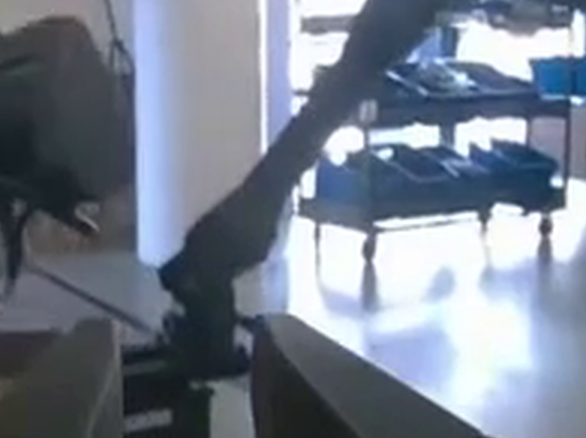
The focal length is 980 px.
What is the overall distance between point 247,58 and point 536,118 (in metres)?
1.907

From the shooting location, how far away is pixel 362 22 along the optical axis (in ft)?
2.594

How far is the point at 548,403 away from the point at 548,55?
115.98 inches

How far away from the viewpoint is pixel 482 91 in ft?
18.520

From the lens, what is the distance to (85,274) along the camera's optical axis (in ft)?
15.448

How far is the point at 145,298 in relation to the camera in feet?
14.037

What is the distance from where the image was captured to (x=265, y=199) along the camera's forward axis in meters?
0.857

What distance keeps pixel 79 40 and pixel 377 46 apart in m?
0.430

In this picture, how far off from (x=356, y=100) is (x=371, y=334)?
325.8cm

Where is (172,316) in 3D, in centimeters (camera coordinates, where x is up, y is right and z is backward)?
(-8.9, -11.2, -89.3)

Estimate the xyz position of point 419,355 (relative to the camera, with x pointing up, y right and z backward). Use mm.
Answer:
(-501, 444, -3788)

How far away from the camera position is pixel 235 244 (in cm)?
86.8

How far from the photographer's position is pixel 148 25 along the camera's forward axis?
4664mm

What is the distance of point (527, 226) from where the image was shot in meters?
5.747

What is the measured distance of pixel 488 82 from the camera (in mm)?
5664

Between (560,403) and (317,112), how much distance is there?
8.990ft

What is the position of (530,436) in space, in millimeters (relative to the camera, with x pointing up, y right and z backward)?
(-635, 674, -3072)
